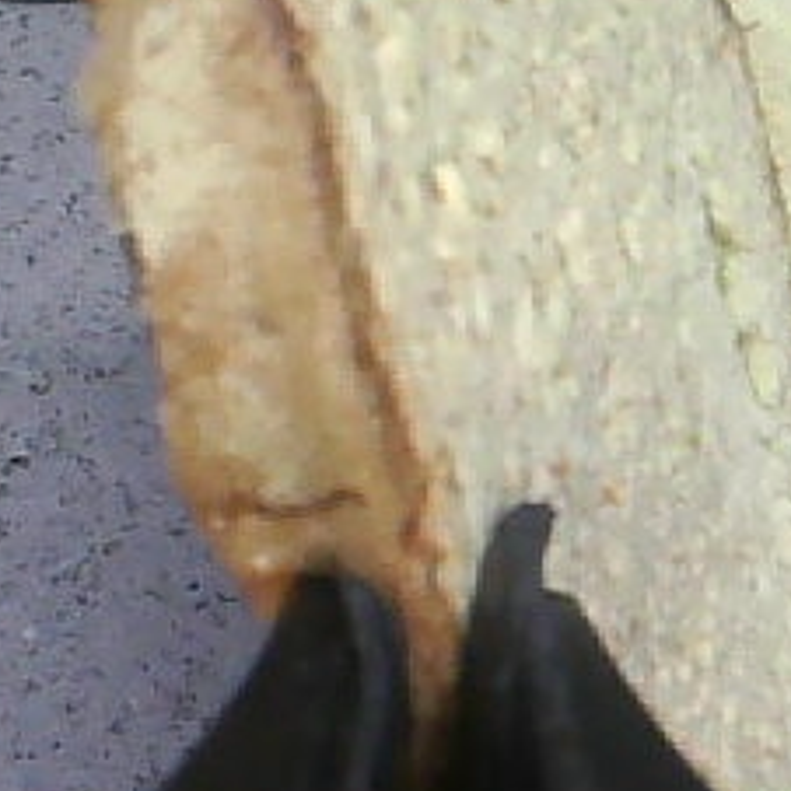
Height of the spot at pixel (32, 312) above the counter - 0 millimetres.
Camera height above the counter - 285 millimetres.
